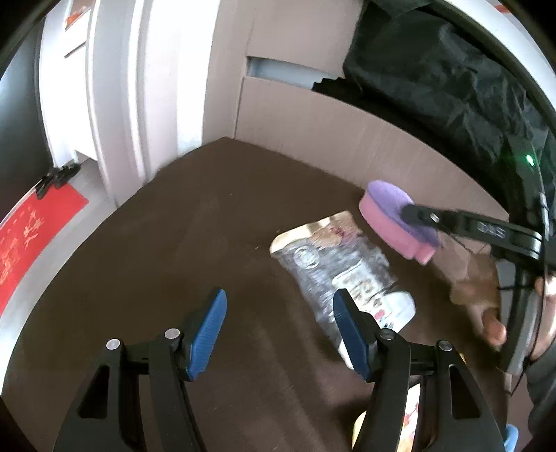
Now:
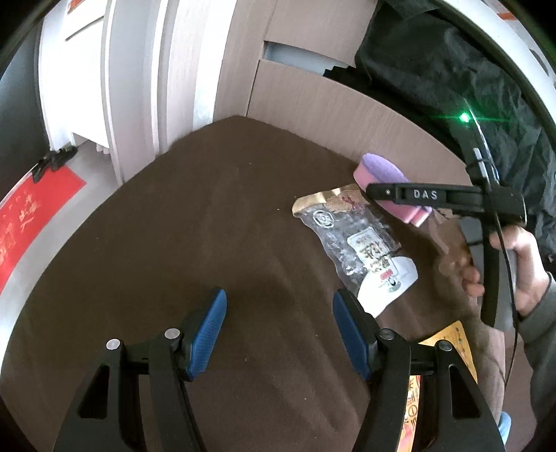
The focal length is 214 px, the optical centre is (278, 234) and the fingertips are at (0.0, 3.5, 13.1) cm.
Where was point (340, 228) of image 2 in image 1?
[326, 266]
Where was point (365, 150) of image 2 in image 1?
[359, 168]
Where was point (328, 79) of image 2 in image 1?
[316, 92]
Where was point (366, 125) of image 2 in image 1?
[360, 141]
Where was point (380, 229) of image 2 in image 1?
[373, 263]
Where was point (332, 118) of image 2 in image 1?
[323, 136]
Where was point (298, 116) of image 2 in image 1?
[287, 136]
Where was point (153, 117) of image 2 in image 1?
[136, 144]
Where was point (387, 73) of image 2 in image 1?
[379, 81]
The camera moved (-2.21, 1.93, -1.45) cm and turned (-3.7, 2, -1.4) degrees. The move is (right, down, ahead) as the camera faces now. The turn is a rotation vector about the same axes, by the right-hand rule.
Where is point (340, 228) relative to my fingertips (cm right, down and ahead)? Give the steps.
Match in image 1: (326, 266)
Lens distortion: small
With the camera's turn undone = (326, 266) rotated by (3.7, -2, 1.4) degrees = (317, 253)
Disparity in y = 253 − 228 = 25 px
Pixels from centre = 253 − 234 = 19 px
Depth = (focal length × move down − pixels from centre × move ahead) ÷ disparity = (214 × 1.93 − 19 × (-1.45)) ÷ 25 = (413.02 − (-27.55)) ÷ 25 = 440.57 ÷ 25 = 17.6 cm
Right of the camera ≈ 5.3 cm
Down from the camera ≈ -0.5 cm
Offset = (right, down, depth) − fingertips = (5.3, -0.5, 17.6) − (0.0, 3.5, 13.1) = (5.3, -4.0, 4.5) cm
Between the fingers? no
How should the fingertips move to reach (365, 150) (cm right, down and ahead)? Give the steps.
Match in image 1: (359, 168)
Lens distortion: too large to triangulate
Depth ≈ 26.6 cm
Right of the camera ≈ 12.2 cm
Down from the camera ≈ -11.9 cm
Offset = (right, down, depth) − fingertips = (12.2, -11.9, 26.6) − (0.0, 3.5, 13.1) = (12.2, -15.4, 13.5) cm
Between the fingers? no
